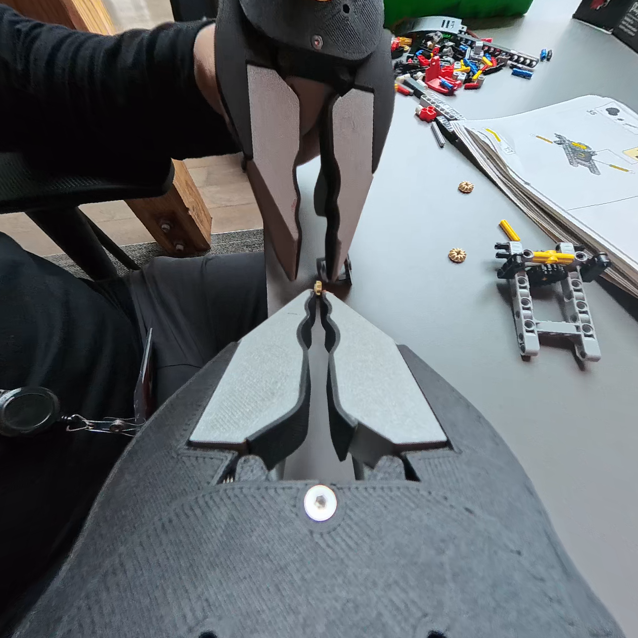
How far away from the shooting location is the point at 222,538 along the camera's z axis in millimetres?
45

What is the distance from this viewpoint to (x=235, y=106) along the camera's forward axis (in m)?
0.125

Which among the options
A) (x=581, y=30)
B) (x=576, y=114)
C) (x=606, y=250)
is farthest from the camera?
(x=581, y=30)

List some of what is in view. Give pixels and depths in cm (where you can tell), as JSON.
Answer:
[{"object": "open instruction booklet", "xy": [569, 165], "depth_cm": 25.0}, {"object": "yellow axle", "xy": [509, 230], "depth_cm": 21.8}, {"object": "small tan gear", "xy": [318, 286]}]

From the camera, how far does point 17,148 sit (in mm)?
260

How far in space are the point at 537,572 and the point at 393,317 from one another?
0.154m

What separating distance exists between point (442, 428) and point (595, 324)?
195 mm

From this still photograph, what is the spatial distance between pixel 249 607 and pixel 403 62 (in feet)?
1.706

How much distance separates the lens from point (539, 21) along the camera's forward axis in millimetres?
409

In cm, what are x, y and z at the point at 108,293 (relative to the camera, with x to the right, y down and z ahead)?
(-26.1, -3.1, 33.1)

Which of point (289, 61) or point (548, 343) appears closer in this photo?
point (289, 61)

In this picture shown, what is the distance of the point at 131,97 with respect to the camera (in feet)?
0.707

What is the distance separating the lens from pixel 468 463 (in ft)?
0.198

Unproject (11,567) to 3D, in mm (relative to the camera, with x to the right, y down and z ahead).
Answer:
(-202, 163, 175)

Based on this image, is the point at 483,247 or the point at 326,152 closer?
the point at 326,152

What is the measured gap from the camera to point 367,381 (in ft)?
0.265

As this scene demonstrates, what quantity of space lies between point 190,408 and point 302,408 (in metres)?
0.030

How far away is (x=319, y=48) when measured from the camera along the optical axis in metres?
0.130
